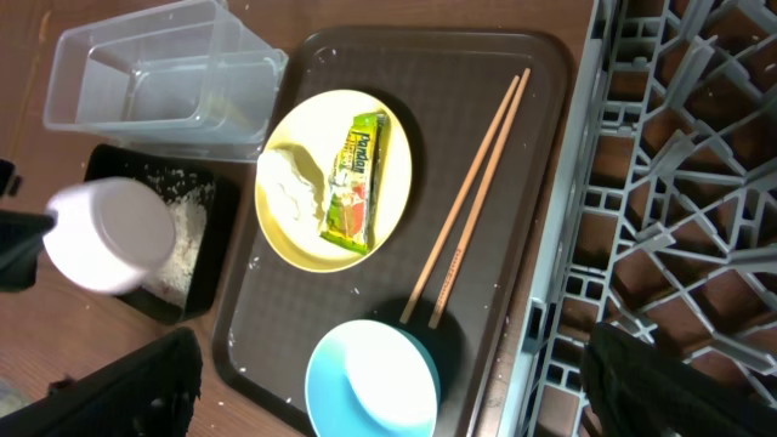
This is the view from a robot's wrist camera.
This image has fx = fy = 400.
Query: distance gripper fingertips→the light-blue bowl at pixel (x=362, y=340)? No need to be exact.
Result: 27 centimetres.
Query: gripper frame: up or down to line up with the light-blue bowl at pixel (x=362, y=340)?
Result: Down.
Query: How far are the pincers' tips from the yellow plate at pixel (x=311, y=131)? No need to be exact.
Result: 37 centimetres.
